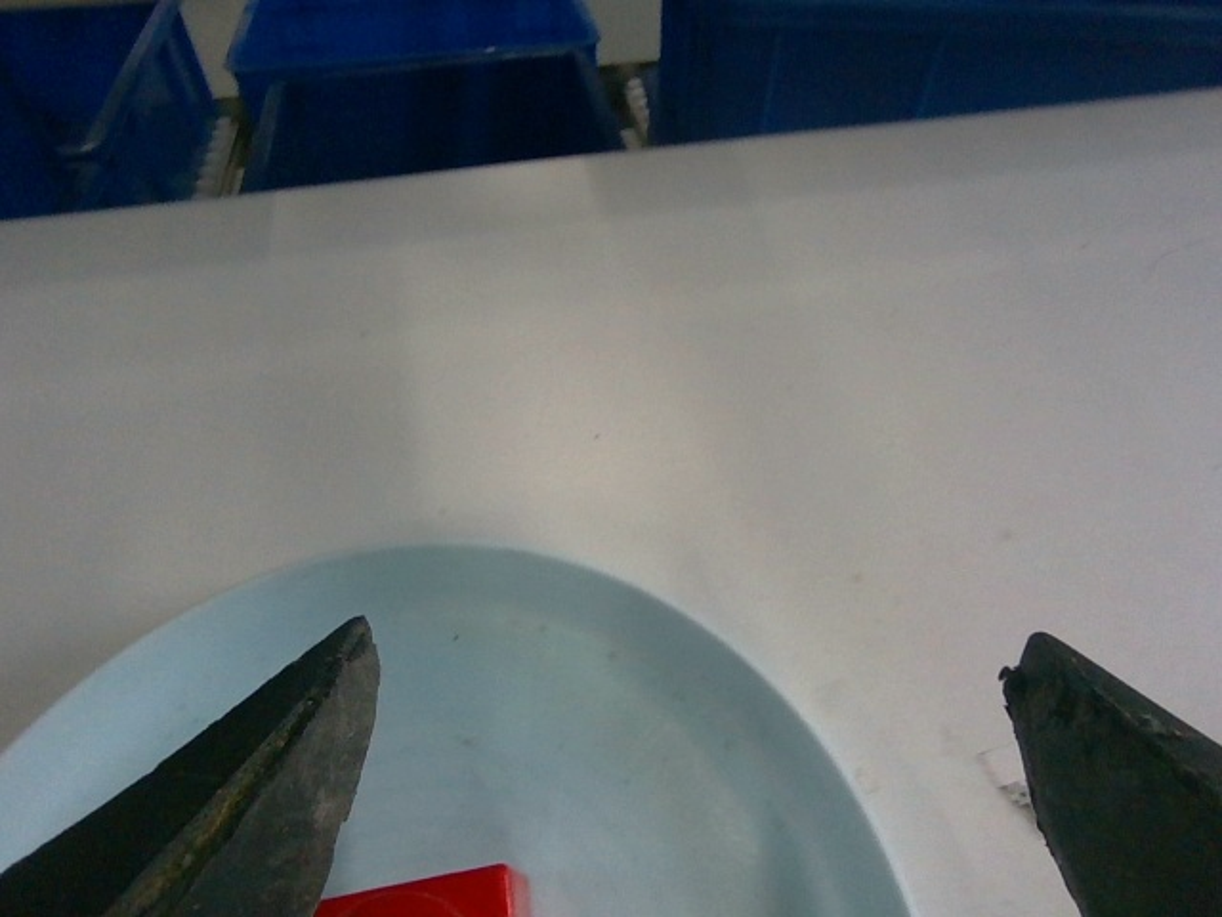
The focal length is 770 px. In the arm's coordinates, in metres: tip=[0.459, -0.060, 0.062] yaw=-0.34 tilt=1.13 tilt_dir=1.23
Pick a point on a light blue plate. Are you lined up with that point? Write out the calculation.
Light blue plate: pixel (573, 728)
Going straight down, the gripper lands at: (668, 771)
Gap right in the image ≈ -0.021 m
Gap up in the image ≈ 0.008 m
Image right, in the arm's axes = (cos(yaw), sin(yaw)) = (cos(-0.34), sin(-0.34)) = (0.943, -0.333)
Image up, in the arm's axes = (-sin(yaw), cos(yaw)) = (0.333, 0.943)
Move = gap right * image right + gap up * image up = -0.021 * (0.943, -0.333) + 0.008 * (0.333, 0.943) = (-0.017, 0.015) m
New position = tip + move = (0.459, -0.060) + (-0.017, 0.015) = (0.442, -0.045) m
Distance to move = sqrt((-0.017)^2 + 0.015^2) = 0.023 m
Lined up (within 0.02 m)? 0.023 >= 0.02, so no
